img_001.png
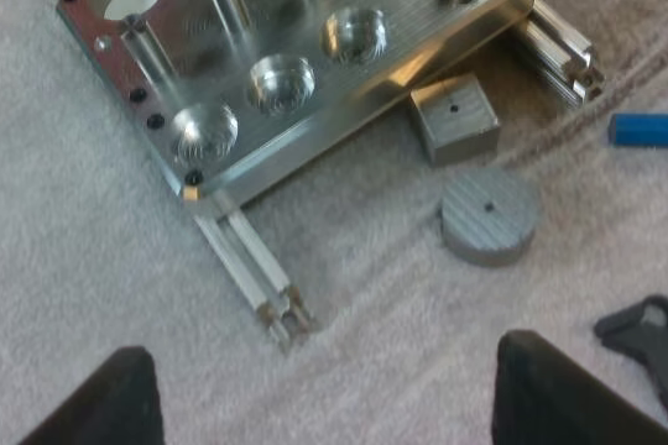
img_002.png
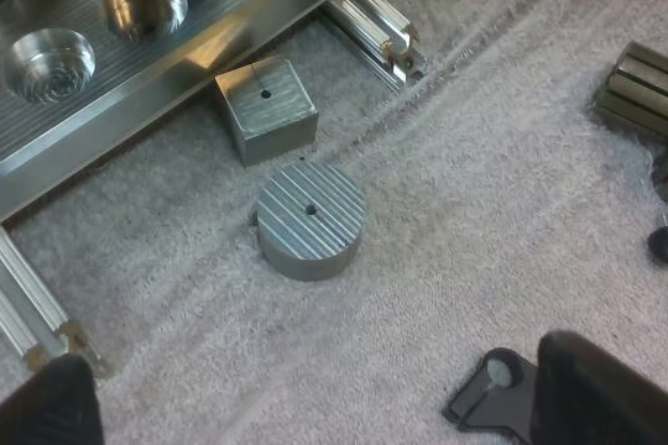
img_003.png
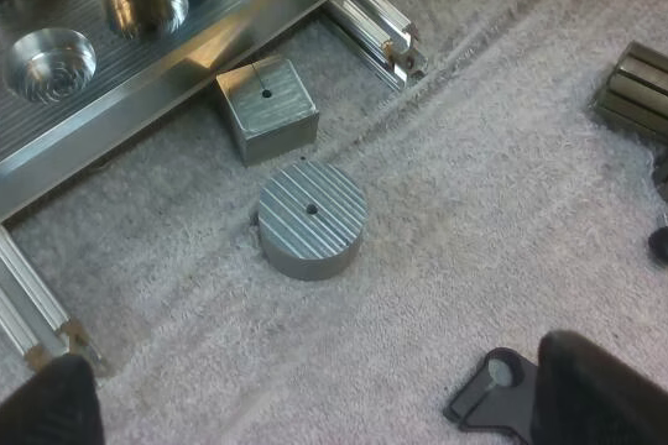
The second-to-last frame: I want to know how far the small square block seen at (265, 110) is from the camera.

I'd say 364 millimeters.

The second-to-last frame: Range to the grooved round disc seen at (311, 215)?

Looks like 340 millimeters.

